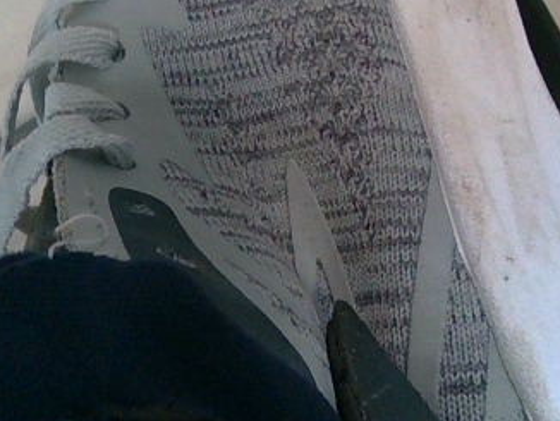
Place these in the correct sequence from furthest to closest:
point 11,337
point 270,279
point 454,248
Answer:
point 454,248
point 270,279
point 11,337

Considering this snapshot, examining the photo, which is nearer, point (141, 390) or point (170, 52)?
point (141, 390)

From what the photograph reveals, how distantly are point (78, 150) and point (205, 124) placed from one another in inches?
1.07

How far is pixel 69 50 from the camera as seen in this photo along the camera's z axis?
0.112 metres

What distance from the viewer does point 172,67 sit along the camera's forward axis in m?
0.120

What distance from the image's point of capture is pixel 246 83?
4.77 inches

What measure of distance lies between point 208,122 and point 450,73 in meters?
0.044

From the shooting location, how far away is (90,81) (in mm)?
111

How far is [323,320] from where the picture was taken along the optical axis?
8.6cm

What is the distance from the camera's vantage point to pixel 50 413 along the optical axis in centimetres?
6.7

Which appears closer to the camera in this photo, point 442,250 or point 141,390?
point 141,390

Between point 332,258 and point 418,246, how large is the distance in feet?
0.049

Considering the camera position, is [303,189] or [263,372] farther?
[303,189]

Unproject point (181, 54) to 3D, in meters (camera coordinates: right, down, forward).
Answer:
(-0.018, -0.028, 0.121)

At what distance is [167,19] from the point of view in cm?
12.4

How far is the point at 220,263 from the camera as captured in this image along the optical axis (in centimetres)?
8.3

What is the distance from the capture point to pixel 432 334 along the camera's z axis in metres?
0.105

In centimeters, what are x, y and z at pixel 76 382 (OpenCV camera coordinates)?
(-1.9, 1.6, 6.5)

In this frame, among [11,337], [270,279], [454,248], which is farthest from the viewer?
[454,248]

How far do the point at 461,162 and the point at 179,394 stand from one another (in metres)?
0.067

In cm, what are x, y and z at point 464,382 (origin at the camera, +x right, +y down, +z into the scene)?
(2.6, 2.4, 10.0)

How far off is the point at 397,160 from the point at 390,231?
0.043ft

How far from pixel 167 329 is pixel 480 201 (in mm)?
65
